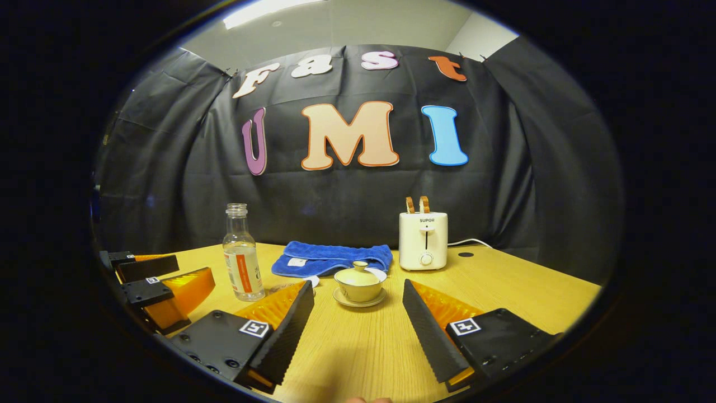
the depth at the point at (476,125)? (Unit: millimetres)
568
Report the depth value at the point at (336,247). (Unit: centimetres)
55.7
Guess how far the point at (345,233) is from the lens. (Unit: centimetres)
68.0
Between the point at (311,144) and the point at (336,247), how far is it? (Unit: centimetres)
44.5
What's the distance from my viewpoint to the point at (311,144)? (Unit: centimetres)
63.5
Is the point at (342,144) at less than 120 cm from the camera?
yes
